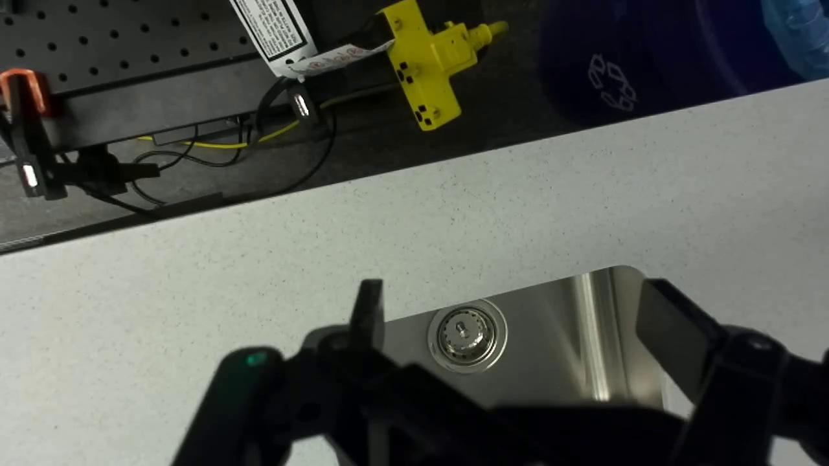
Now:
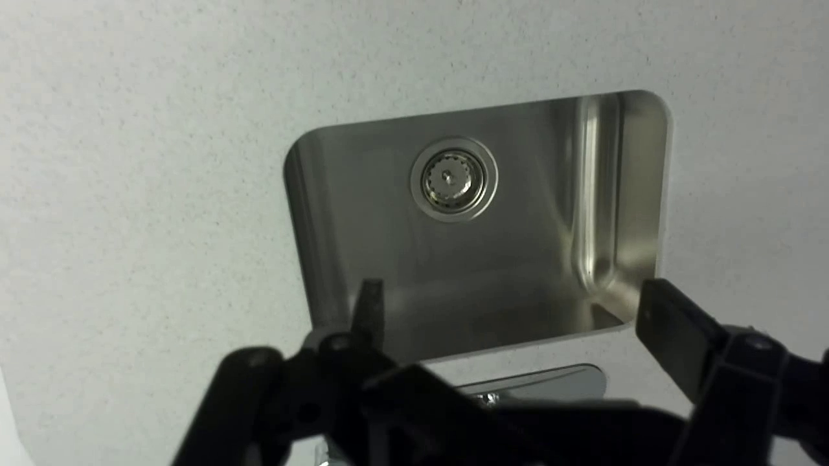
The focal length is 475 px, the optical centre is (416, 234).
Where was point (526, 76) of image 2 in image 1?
[517, 268]
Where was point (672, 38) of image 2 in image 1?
[638, 221]
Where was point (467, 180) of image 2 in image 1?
[479, 331]
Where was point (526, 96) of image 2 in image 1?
[518, 284]
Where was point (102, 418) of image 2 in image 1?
out of view
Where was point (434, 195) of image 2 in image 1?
[450, 348]
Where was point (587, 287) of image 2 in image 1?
hidden
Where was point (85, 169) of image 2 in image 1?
[154, 390]
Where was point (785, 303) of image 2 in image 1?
hidden
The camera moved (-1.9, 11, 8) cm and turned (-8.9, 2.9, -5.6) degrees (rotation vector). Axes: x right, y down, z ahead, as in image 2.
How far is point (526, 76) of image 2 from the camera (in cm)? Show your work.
Same point in image 1: (517, 268)
Lens distortion: small
With the camera's turn undone = (517, 268) rotated by (8.9, -2.9, 5.6) degrees = (492, 203)
Parallax in y = 203 - 76 = 127 px
Pixels from centre = 203 - 234 = -31 px
Depth = (focal length · move down - pixels from centre · move ahead) / parallax = (475 · 11 - (-31) · 8) / 127 = (5225 - (-248)) / 127 = 5473 / 127 = 43.1 cm
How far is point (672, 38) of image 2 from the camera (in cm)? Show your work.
Same point in image 1: (638, 221)
Lens distortion: small
With the camera's turn undone = (638, 221) rotated by (8.9, -2.9, 5.6) degrees = (616, 168)
Parallax in y = 168 - 38 = 130 px
Pixels from centre = 168 - 234 = -66 px
Depth = (focal length · move down - pixels from centre · move ahead) / parallax = (475 · 11 - (-66) · 8) / 130 = (5225 - (-528)) / 130 = 5753 / 130 = 44.3 cm
